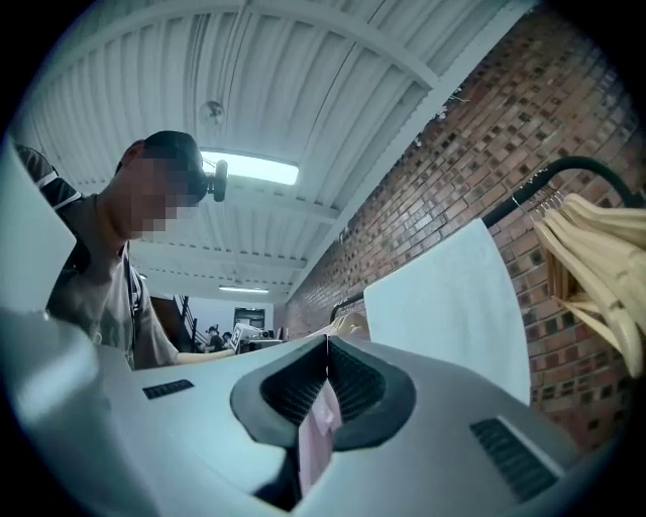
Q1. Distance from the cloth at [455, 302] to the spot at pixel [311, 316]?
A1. A string stretched from the spot at pixel [311, 316] to the cloth at [455, 302] would measure 2.25 m.

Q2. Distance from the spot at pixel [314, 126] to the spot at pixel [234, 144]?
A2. A string stretched from the spot at pixel [234, 144] to the spot at pixel [314, 126] would measure 0.75 m.

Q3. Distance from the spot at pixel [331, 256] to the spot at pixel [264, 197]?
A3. A string stretched from the spot at pixel [264, 197] to the spot at pixel [331, 256] would measure 1.06 m.

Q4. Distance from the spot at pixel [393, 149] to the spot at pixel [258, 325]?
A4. A string stretched from the spot at pixel [258, 325] to the spot at pixel [393, 149] would measure 5.82 m.

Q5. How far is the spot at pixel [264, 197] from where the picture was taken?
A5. The spot at pixel [264, 197] sits 1.61 m from the camera.

